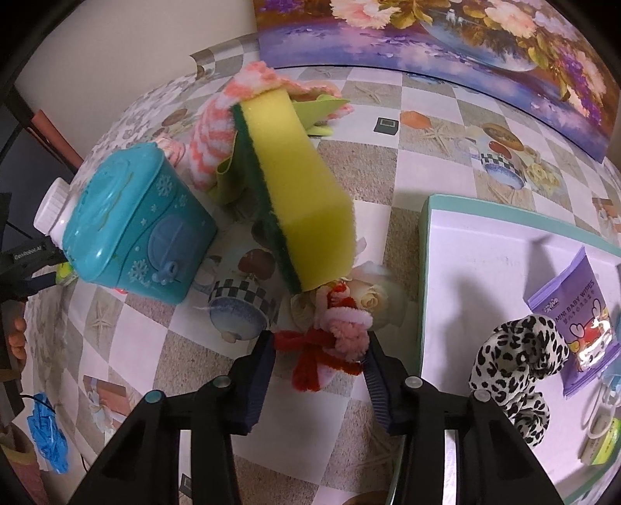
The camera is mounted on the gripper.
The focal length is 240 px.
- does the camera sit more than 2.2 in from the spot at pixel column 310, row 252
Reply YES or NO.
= YES
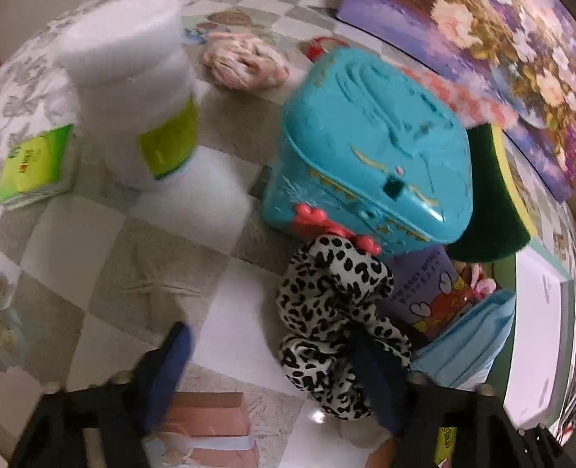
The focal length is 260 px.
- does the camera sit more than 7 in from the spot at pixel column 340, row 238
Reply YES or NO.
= NO
